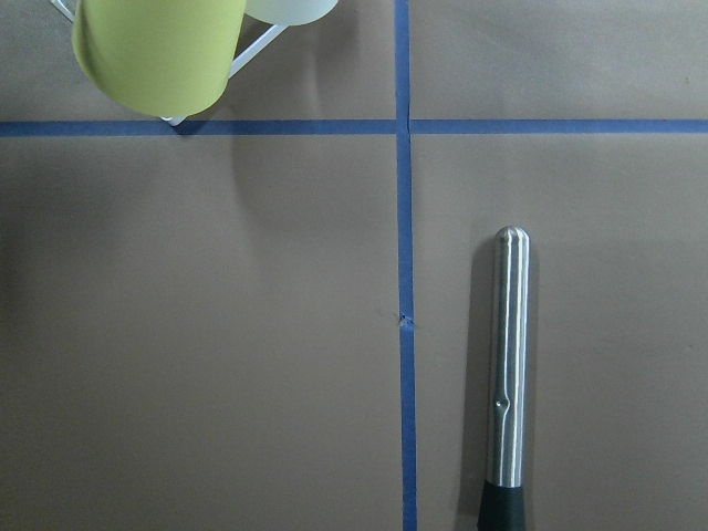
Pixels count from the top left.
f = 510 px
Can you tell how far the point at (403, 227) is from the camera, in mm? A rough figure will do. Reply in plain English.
The image puts the point at (403, 227) at a depth of 352 mm.
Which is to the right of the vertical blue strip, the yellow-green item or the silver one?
The silver one
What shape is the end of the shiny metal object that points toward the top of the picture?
Rounded, like a dome
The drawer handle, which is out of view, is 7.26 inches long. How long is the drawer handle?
7.26 inches
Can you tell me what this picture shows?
A metal rod with a black end lies on a brownish surface marked with crossing blue tape lines, with a yellow-green cup and part of a white one on a white rack at the top left.
